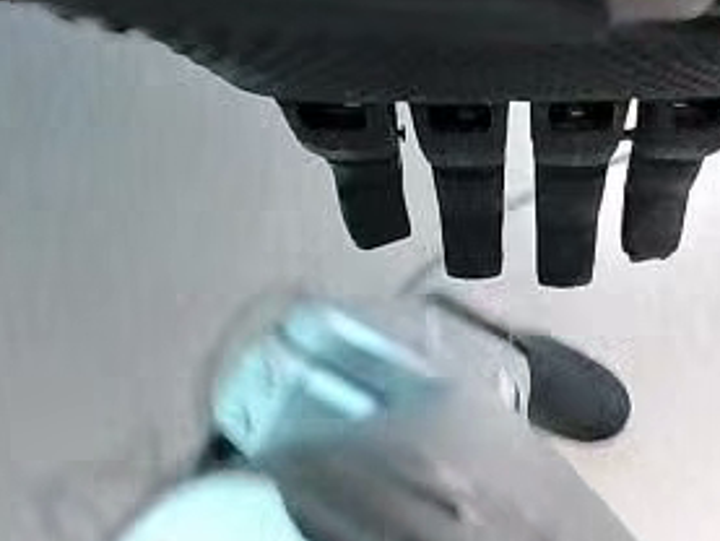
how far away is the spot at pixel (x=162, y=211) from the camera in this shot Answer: 611 millimetres
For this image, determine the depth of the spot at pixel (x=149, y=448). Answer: 606 millimetres
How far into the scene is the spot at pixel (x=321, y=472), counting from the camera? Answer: 178 millimetres
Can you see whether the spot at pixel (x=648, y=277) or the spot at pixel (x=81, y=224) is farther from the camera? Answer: The spot at pixel (x=81, y=224)
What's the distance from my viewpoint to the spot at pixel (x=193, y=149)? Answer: 608 millimetres
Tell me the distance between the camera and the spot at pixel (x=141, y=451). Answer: 607 millimetres
